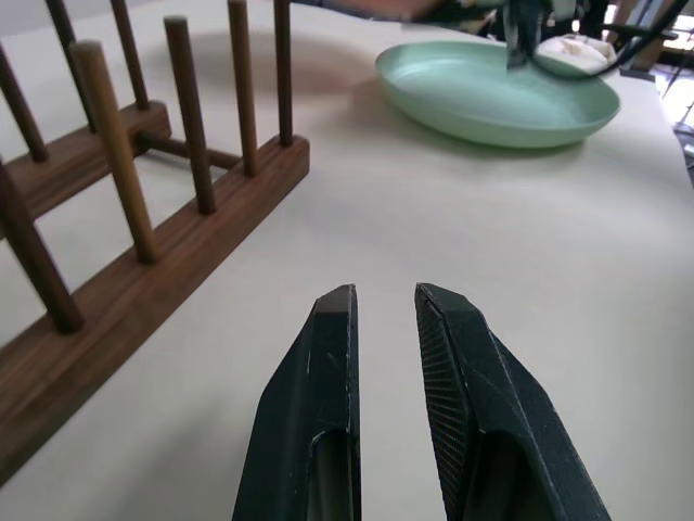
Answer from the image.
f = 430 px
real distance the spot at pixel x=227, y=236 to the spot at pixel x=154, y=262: 0.037 m
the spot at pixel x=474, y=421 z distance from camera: 0.060 m
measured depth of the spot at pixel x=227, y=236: 0.196 m
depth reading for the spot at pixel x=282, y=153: 0.236 m
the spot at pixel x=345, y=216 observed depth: 0.230 m
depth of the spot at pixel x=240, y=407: 0.144 m
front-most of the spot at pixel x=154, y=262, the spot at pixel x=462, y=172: the spot at pixel x=154, y=262
